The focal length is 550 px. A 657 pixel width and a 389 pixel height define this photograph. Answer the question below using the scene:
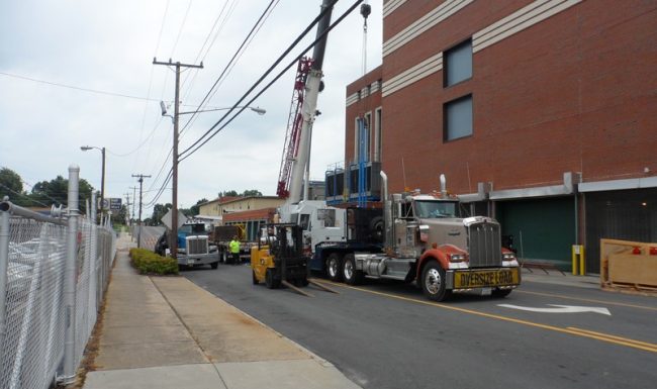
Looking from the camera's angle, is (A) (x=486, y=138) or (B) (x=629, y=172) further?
(A) (x=486, y=138)

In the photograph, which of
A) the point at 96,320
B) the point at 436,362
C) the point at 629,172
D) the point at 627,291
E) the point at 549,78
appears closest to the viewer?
the point at 436,362

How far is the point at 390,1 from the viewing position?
40469 millimetres

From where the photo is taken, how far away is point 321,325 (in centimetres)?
1083

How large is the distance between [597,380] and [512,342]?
7.29 feet

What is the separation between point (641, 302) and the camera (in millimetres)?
13766

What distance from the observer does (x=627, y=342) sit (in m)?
8.68

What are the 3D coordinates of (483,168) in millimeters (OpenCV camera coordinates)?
(8462, -1433, 30250)

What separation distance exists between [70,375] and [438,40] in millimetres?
32194

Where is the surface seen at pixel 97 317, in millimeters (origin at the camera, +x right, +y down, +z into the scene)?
(-4603, 2458, 11055)

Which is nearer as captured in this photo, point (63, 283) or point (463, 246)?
point (63, 283)

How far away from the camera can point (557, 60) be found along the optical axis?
84.8 feet

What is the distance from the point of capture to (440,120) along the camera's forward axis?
34062mm

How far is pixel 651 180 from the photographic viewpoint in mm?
20938

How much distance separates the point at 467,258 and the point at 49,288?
10269 mm

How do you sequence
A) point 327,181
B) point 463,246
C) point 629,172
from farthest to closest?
point 327,181
point 629,172
point 463,246

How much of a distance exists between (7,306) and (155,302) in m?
10.8

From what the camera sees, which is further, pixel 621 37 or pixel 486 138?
pixel 486 138

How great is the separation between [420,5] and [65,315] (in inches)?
1355

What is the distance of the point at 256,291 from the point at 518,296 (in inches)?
310

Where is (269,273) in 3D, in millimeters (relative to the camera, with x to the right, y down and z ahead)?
(-1922, 2563, 18031)

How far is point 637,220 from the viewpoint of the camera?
22.2m

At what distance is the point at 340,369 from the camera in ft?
24.1
